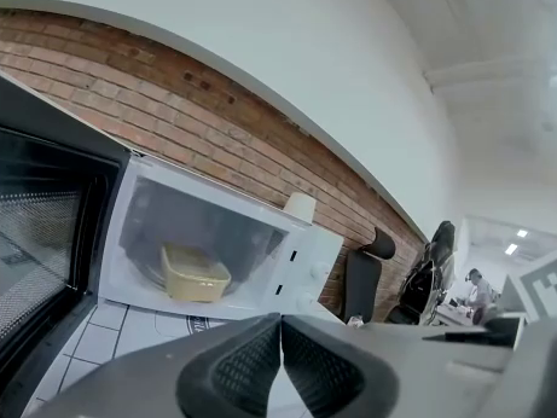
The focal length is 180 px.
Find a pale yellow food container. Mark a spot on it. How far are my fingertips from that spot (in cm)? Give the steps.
Where the fingertips would meet: at (286, 308), depth ≈ 11.0 cm
Pale yellow food container: at (195, 276), depth ≈ 27.8 cm
Forward = object depth - fingertip depth = 27.8 - 11.0 = 16.8 cm
Right of the fingertips ≈ -13.6 cm
Down from the fingertips ≈ 3.0 cm
Straight-line distance = √(forward² + right² + down²) = √(16.8² + (-13.6)² + 3.0²) = 21.8 cm
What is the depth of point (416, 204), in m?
1.321
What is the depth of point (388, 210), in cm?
132.9
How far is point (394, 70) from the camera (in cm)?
91.8
